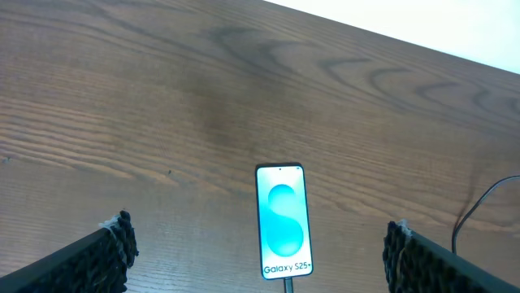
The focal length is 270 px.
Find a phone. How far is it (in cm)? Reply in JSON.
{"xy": [284, 230], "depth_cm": 38.1}
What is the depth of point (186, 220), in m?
0.363
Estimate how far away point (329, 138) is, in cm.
44.0
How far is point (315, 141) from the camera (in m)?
0.434
